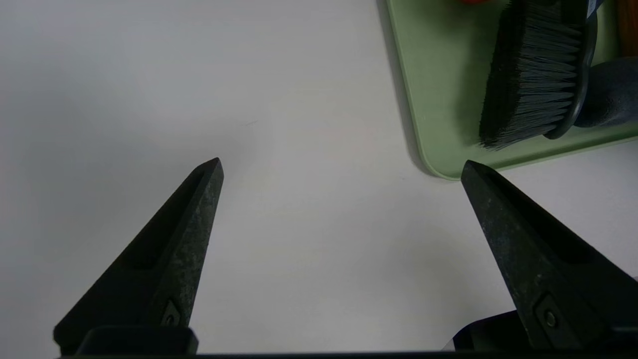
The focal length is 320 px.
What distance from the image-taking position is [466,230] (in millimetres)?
313

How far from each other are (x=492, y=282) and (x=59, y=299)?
0.403 metres

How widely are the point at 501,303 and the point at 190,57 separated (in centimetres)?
38.0

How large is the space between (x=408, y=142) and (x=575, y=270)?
0.244m

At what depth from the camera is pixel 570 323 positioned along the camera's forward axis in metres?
0.071

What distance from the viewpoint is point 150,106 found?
0.950ft

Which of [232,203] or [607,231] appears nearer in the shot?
[232,203]

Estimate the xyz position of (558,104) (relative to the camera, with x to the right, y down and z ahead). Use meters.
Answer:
(0.203, -0.065, 0.270)

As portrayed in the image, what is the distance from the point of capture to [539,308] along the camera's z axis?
0.082 m

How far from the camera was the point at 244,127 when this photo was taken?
0.296 metres

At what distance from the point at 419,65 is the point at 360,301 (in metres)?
0.233

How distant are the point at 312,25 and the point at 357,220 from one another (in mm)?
188

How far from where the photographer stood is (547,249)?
80mm

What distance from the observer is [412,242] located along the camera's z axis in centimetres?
30.8

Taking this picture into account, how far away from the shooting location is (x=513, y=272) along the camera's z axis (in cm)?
9.3

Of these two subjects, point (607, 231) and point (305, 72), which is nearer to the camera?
point (305, 72)

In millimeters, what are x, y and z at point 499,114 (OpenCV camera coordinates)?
(159, -59, 280)

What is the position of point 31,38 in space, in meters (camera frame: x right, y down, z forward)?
(-0.253, -0.127, 0.282)

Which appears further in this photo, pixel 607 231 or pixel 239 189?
pixel 607 231

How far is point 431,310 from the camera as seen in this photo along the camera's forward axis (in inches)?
12.20

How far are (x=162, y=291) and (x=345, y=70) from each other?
27.2 centimetres
